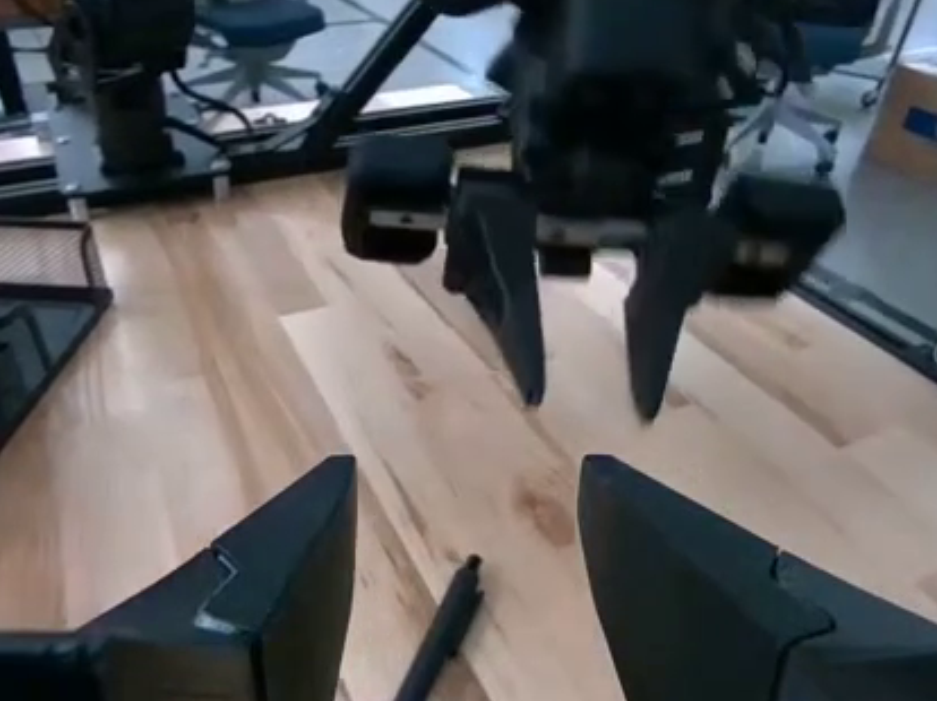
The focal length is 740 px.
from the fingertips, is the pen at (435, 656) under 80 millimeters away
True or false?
False
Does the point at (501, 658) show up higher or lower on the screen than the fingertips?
Lower
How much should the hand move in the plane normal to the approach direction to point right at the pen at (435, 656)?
4 millimeters left, then 133 millimeters down
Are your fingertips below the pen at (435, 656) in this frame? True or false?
False
